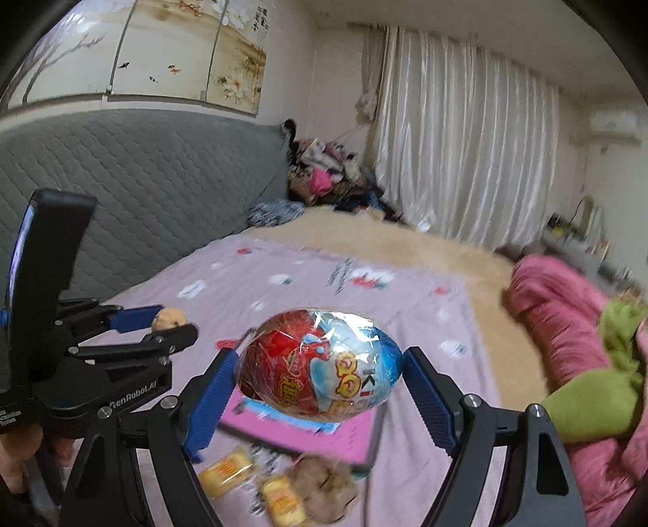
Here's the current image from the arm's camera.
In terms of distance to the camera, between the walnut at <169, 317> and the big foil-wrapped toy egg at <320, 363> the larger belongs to the walnut.
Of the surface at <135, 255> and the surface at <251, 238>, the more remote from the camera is the surface at <251, 238>.
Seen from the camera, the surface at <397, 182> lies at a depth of 226.2 cm.
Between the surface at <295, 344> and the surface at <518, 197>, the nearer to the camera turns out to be the surface at <295, 344>.
